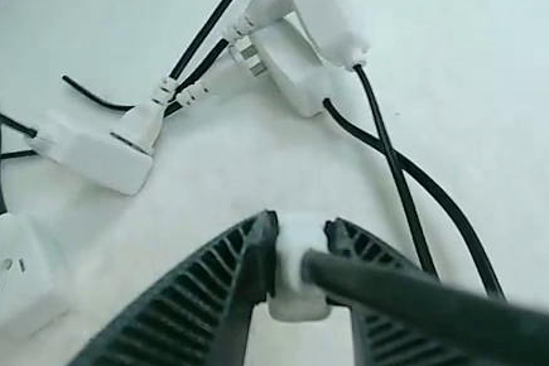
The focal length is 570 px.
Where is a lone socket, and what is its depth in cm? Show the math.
Position in the image: (15, 277)
Endpoints: (9, 213), (30, 332)
Size in pixels = √((30 - 9)² + (332 - 213)²) = 121 px
Physical size ≈ 5.3 cm
Distance from the camera = focal length × physical size / size in pixels = 570 × 5.3 / 121 = 25.0 cm
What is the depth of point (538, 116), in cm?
24.1
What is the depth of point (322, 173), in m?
0.251
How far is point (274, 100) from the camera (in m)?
0.282
